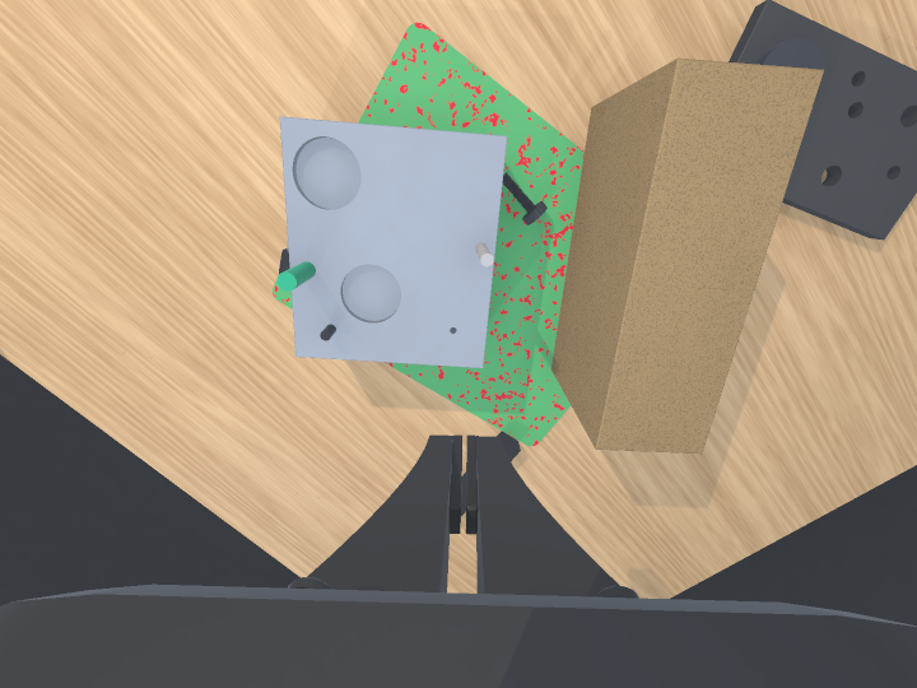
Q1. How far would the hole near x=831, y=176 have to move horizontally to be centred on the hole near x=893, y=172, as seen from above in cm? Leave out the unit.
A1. 4.6

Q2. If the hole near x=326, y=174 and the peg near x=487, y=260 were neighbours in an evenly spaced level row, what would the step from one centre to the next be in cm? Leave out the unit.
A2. 10.2

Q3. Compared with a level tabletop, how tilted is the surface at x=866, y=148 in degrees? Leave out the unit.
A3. 0

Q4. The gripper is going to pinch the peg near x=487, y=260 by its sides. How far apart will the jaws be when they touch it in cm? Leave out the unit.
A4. 0.7

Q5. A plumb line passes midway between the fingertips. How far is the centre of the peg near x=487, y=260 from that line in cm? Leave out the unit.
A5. 3.2

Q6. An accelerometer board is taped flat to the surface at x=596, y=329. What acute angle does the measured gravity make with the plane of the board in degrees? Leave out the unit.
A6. 0

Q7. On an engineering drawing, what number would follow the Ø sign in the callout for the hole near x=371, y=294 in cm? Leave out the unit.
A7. 4.0

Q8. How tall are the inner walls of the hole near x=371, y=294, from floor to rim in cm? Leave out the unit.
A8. 0.5

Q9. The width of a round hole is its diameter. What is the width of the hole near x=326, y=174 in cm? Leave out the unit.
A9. 4.0

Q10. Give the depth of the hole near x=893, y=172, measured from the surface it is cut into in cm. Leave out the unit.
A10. 0.6

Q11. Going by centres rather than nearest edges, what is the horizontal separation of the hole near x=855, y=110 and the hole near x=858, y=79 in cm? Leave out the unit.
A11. 1.9

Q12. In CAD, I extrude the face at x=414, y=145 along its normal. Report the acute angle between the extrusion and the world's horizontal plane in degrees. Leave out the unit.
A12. 90

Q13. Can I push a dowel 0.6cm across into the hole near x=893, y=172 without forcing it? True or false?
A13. True.

